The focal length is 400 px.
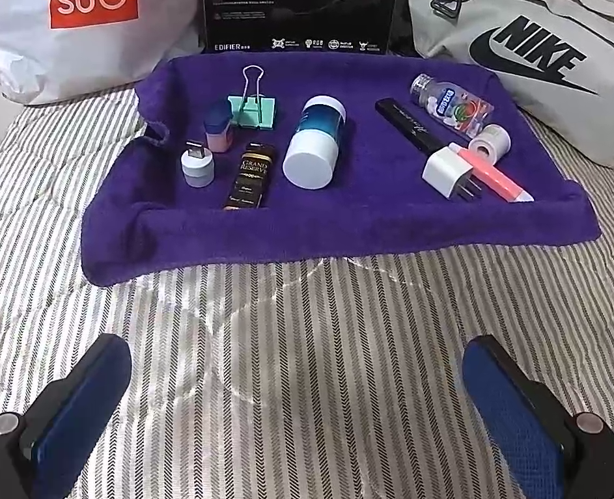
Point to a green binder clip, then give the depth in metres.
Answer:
(252, 107), 0.323 metres

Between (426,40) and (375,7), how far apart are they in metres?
0.073

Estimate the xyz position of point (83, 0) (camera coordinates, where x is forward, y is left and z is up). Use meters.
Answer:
(0.261, 0.197, 0.217)

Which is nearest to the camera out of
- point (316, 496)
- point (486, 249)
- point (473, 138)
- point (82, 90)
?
point (316, 496)

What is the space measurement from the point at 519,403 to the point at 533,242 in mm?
235

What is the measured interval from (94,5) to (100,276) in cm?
24.3

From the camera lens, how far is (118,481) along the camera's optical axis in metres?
0.168

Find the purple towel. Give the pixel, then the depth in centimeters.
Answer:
[342, 220], 23.7 centimeters

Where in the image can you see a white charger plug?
(446, 170)

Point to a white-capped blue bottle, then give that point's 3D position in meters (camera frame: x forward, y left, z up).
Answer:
[315,142], at (0.270, -0.006, 0.074)

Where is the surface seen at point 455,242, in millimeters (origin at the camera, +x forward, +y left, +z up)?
(267, -104, 4)

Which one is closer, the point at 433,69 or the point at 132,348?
the point at 132,348

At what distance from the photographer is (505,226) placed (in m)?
0.260

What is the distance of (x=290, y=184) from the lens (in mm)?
292

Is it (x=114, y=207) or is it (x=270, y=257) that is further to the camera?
(x=270, y=257)

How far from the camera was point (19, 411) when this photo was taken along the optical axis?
0.181 meters

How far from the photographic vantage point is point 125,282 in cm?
24.2

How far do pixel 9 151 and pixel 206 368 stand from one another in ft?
1.009

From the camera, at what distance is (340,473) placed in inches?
7.17

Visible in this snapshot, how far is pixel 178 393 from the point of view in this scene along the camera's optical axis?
203 mm

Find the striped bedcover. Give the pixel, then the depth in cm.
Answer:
[237,357], 21.9 cm

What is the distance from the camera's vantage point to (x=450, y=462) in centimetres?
18.5
